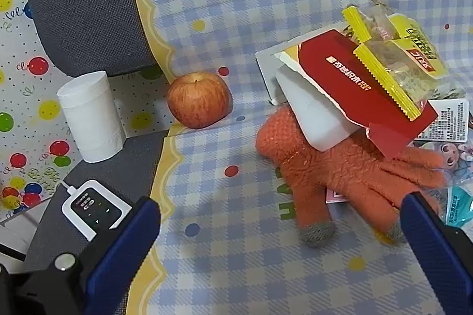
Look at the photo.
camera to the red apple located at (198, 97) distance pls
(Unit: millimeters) Its depth is about 355 millimeters.
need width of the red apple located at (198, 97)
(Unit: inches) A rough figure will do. Approximately 3 inches.
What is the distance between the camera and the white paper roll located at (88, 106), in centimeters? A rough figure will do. The depth is 31 centimeters.
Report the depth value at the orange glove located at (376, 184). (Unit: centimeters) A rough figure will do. 22 centimeters or so.
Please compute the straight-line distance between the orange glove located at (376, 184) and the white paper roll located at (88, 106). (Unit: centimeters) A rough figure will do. It comes to 33 centimeters.
